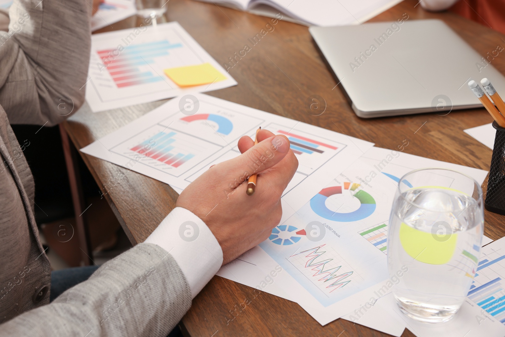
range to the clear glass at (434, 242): 471 mm
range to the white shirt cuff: 543 mm
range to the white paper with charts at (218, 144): 717 mm
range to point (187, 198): 571 mm
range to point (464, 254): 471 mm
